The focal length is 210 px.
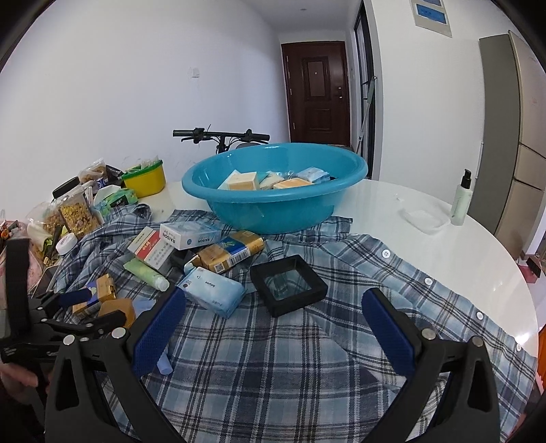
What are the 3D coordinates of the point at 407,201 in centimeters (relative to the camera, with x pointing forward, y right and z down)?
(40.7, 31.1, -6.2)

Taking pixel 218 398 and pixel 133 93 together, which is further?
pixel 133 93

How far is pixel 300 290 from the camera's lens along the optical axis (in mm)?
240

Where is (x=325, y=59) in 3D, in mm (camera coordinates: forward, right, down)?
(2881, 998, -3150)

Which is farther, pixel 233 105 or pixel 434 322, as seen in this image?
pixel 233 105

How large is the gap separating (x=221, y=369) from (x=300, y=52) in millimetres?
4464

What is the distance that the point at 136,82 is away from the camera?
69.8 centimetres

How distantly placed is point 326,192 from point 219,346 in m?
0.22

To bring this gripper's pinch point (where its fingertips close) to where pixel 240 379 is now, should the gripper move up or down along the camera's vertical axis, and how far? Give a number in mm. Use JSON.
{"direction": "down", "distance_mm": 100}

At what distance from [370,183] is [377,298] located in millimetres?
481

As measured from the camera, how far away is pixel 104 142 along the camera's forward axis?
63.9cm

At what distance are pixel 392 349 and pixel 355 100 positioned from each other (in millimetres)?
3675

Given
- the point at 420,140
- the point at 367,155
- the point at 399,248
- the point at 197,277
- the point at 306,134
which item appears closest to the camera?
the point at 197,277

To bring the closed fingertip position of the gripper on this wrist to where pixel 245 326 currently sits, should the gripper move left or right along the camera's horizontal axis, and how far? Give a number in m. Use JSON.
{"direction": "left", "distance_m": 0.030}

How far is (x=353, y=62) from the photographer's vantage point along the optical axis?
2.30m

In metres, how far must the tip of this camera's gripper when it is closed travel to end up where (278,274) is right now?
0.14

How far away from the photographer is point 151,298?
0.810 ft

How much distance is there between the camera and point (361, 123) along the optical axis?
2672 mm

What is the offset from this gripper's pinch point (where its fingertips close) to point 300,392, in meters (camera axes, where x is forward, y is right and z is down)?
(0.009, 0.023, 0.104)

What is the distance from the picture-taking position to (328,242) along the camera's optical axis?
308 millimetres

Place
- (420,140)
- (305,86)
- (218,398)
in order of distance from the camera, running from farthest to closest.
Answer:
1. (305,86)
2. (420,140)
3. (218,398)

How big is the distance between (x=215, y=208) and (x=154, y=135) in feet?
3.08

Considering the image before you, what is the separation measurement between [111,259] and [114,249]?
2.5 centimetres

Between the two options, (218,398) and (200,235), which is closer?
(218,398)

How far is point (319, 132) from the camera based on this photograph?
3.82m

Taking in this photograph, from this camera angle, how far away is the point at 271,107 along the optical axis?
2.74 metres

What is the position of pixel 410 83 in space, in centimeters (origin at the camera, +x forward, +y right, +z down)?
(94.8, 95.9, -100.4)
